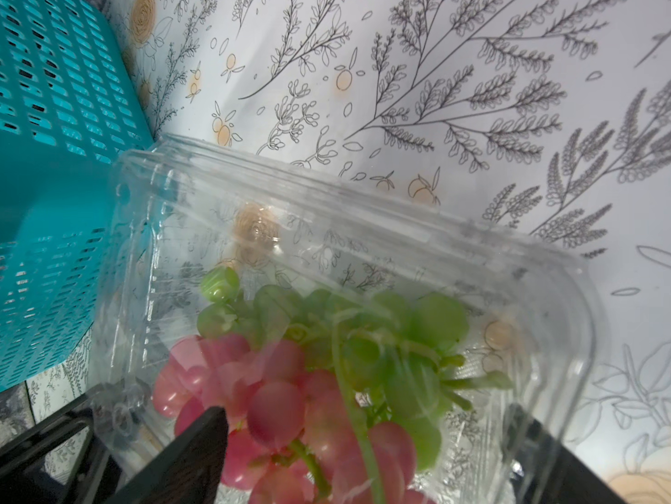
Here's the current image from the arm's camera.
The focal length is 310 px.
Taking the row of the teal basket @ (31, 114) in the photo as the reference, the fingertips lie below it.
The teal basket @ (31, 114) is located 21.1 centimeters from the end effector's fingertips.
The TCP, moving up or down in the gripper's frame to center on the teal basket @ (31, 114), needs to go 7.5 centimeters up.
